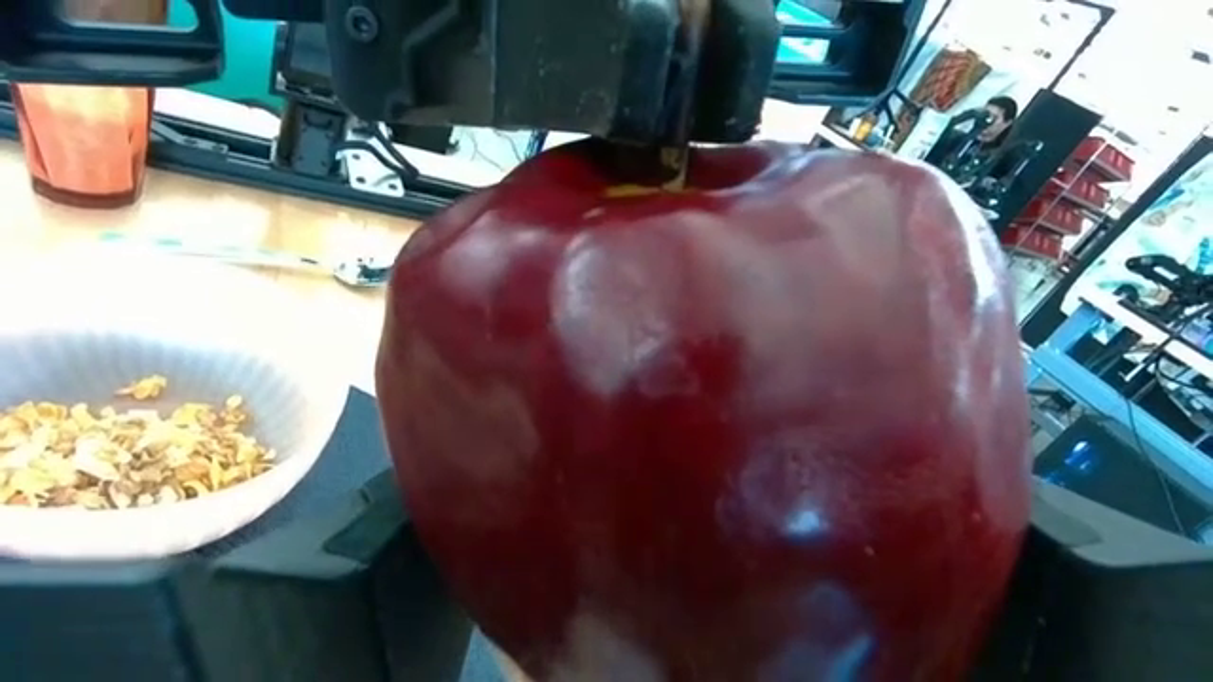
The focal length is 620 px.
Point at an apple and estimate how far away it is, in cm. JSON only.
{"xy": [704, 379], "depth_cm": 5.6}
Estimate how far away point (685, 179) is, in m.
0.076
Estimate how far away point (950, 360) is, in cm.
5.8
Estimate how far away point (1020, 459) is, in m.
0.062
